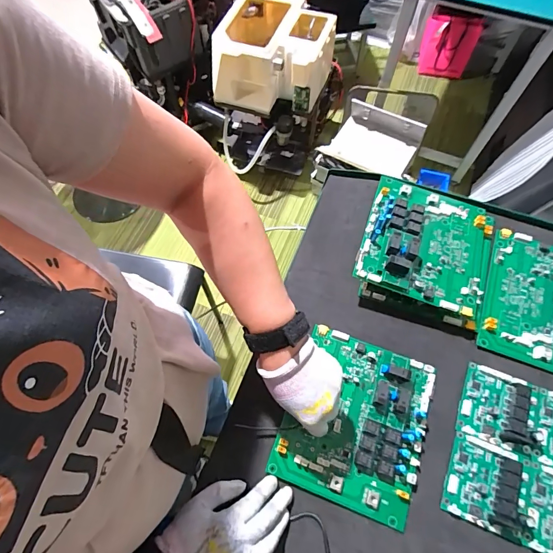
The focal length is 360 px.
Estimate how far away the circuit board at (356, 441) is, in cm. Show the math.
Edges: (387, 350), (333, 503)
Physical size ≈ 20.6 cm
Size in the image = √((387 − 333)² + (503 − 350)²) = 162 px
Distance from the camera = focal length × physical size / size in the image = 360 × 20.6 / 162 = 45.8 cm
